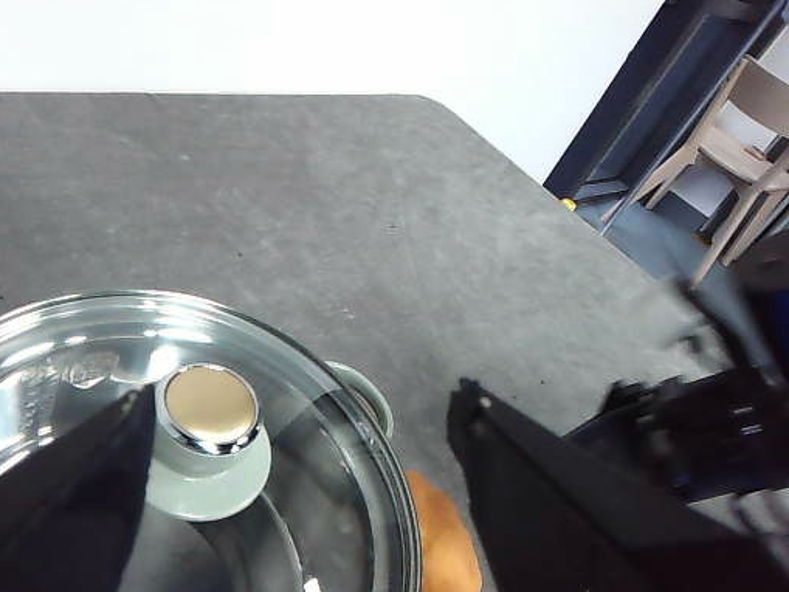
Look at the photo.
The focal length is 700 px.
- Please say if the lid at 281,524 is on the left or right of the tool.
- Left.
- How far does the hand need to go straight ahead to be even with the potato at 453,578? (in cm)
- ~23.5 centimetres.
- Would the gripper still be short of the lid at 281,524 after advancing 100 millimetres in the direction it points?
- Yes.
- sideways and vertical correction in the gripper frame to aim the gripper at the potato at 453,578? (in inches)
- Right 3.7 inches, then down 10.8 inches.
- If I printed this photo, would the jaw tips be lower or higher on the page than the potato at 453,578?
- Higher.
